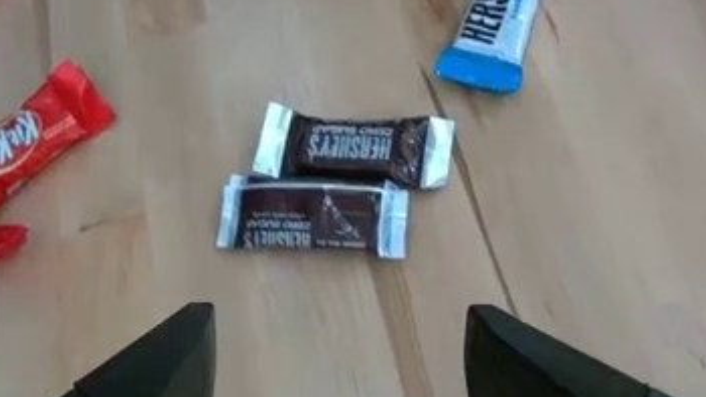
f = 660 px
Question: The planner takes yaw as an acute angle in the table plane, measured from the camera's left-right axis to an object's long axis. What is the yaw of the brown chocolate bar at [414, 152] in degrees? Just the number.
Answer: 11

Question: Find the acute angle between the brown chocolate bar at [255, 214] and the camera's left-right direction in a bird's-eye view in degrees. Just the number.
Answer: 8

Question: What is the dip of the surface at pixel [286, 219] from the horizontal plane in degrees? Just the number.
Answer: 10

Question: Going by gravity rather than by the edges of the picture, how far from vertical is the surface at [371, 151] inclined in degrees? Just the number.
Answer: 88

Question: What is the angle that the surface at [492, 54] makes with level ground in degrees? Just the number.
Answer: 14

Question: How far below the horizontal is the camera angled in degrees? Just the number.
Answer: 63

